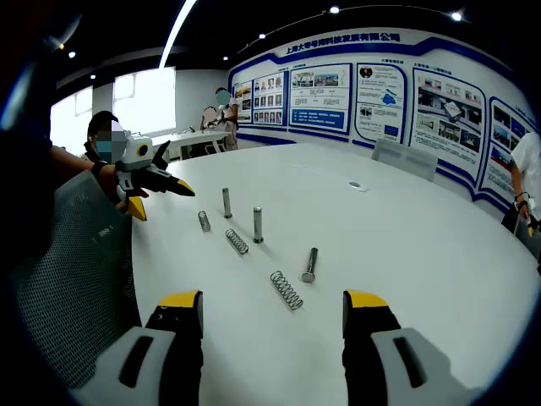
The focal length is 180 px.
Operator: What's the range from the camera to the spot at pixel column 286, row 278? Use m. Reply in plain English.
Robot: 0.21 m, roughly.
Operator: What distance is the spot at pixel column 168, row 130 from the camera at? Use m. Reply in plain English.
Robot: The depth is 3.50 m.
Operator: So how far away from us is the spot at pixel column 396, row 156 in this picture? Use m. Reply in plain English.
Robot: Somewhere near 0.85 m.
Operator: which is deeper the spot at pixel column 367, row 268 or the spot at pixel column 332, row 88
Reply in plain English.
Robot: That's the spot at pixel column 332, row 88.
Operator: Taking 7 m as the threshold, is the spot at pixel column 275, row 121 beyond it from the camera?
Robot: No.
Operator: From where this photo was taken, how far away is the spot at pixel column 193, row 81? Use m. Reply in plain English.
Robot: About 3.31 m.
